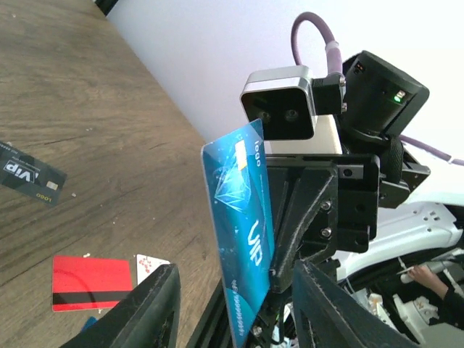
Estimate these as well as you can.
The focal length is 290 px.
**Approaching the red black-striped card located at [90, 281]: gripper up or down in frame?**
Down

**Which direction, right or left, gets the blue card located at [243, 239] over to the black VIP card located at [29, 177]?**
Left

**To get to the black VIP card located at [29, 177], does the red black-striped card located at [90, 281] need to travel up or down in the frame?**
Up

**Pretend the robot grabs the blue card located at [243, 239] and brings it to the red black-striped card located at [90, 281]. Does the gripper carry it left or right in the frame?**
Left

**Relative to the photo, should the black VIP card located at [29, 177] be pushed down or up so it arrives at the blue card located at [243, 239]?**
Down

